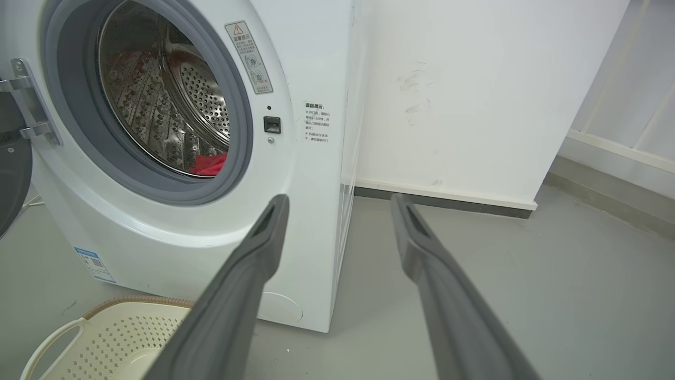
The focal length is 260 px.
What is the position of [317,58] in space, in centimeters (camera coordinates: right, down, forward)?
(-1.9, -13.7, 27.6)

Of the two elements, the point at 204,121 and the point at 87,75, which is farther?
the point at 204,121

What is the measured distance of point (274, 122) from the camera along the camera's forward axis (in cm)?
34.1

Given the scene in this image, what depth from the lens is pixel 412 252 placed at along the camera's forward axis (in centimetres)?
8.6

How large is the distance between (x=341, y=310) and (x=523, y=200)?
79.7cm

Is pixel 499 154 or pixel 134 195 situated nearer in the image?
pixel 134 195

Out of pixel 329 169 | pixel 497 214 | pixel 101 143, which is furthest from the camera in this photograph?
pixel 497 214

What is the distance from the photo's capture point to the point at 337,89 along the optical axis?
289mm

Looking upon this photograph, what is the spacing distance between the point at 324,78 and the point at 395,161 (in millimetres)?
727

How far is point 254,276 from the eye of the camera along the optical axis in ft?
0.244

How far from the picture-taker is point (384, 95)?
864 millimetres

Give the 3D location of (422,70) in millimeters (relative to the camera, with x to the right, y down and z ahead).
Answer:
(274, -360, 803)

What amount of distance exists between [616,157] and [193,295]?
5.928ft

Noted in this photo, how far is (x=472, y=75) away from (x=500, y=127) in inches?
7.84

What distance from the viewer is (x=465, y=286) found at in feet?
0.229

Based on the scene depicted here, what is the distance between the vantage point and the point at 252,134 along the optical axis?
0.361m

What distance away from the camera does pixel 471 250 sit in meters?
0.831

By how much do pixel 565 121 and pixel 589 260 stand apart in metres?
0.466

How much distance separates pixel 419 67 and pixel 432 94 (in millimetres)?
96

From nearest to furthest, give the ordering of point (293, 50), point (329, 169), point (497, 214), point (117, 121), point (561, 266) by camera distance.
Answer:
point (293, 50) < point (329, 169) < point (117, 121) < point (561, 266) < point (497, 214)

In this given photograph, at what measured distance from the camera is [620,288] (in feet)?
2.363

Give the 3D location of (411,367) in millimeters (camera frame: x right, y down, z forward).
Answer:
(160, 383, 532)
